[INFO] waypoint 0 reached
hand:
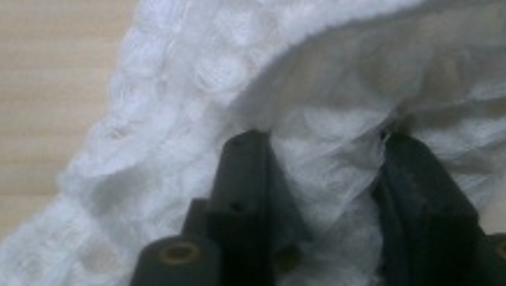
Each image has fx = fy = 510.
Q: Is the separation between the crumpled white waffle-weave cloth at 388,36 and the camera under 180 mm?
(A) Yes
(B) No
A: A
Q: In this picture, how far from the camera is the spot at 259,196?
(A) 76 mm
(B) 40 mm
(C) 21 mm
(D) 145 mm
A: A
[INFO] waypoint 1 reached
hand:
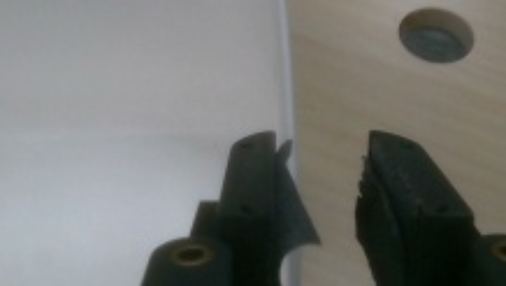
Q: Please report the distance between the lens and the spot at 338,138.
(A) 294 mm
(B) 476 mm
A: A
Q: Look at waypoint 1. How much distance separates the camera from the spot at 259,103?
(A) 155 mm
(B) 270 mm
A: B
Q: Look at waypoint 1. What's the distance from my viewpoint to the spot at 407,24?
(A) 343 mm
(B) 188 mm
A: A
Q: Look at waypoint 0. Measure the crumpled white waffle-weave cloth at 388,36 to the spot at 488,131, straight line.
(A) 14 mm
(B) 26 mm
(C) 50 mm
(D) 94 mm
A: B
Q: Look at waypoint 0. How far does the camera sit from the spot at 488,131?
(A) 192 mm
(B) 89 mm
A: B
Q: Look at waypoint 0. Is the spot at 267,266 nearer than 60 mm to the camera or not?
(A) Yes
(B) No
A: B
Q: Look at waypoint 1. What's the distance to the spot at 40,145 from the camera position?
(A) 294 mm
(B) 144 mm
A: A
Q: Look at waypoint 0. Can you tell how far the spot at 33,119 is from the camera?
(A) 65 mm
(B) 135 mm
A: B
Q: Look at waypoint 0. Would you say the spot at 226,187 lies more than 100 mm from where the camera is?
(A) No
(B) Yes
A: A
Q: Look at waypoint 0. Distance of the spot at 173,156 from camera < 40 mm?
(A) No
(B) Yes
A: A
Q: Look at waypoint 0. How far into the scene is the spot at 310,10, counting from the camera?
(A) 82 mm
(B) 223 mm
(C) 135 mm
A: A
